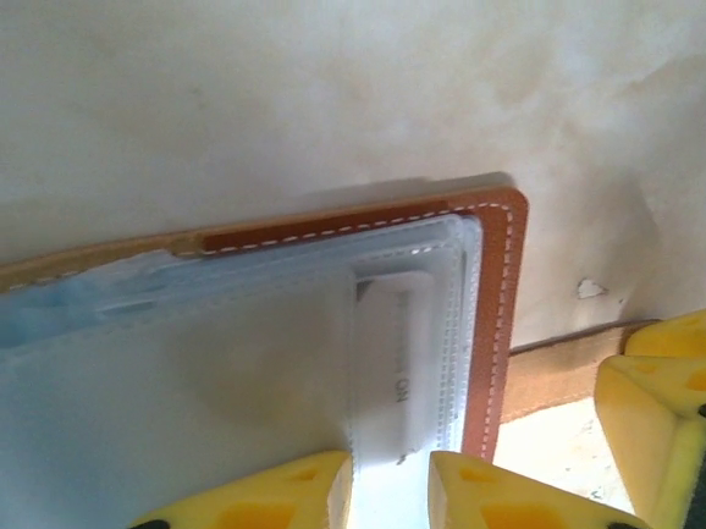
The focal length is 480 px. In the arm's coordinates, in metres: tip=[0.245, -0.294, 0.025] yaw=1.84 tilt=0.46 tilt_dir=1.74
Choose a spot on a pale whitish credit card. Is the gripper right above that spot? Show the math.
Pale whitish credit card: pixel (396, 367)
Where the gripper would land: (376, 455)
Offset right in the image ≈ 0.005 m
Offset up in the image ≈ 0.021 m
Image right, in the arm's axes = (cos(yaw), sin(yaw)) = (cos(1.84), sin(1.84)) = (-0.266, 0.964)
Image up, in the arm's axes = (-sin(yaw), cos(yaw)) = (-0.964, -0.266)
Move = offset right × image right + offset up × image up = 0.005 × (-0.266, 0.964) + 0.021 × (-0.964, -0.266) = (-0.022, -0.001) m
New position = tip + move = (0.245, -0.294) + (-0.022, -0.001) = (0.223, -0.295) m
Length of the move = √((-0.022)² + (-0.001)²) = 0.022 m
Lined up (within 0.02 m)? 0.022 ≥ 0.02, so no
